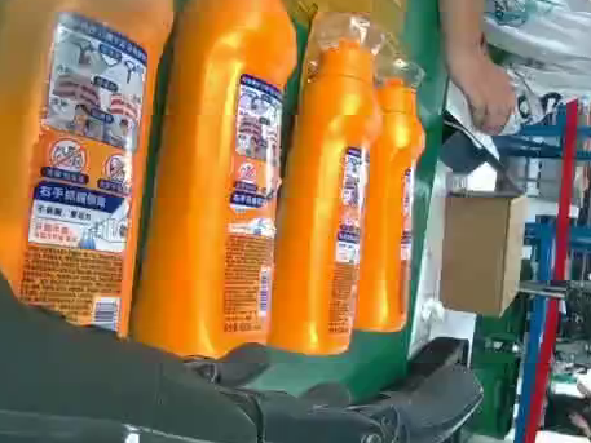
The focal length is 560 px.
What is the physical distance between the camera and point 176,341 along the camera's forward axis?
32.3cm

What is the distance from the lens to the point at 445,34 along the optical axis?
896mm

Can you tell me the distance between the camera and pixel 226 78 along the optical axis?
34.9cm

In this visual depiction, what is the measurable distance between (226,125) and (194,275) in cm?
9.3

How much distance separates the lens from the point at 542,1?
3.198 feet

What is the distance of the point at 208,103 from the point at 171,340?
142 mm

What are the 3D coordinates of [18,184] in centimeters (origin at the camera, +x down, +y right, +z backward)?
(-1.5, -10.9, -22.9)

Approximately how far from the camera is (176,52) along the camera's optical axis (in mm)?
361

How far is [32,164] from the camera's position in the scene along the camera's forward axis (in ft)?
0.760

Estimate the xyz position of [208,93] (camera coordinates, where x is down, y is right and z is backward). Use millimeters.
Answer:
(-77, -51, -344)

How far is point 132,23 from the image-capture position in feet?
0.868

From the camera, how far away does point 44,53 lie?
0.770ft

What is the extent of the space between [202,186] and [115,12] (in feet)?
0.358

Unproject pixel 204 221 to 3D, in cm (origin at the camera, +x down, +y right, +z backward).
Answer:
(0.0, -5.2, -33.2)

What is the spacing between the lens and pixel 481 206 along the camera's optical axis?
0.996 meters
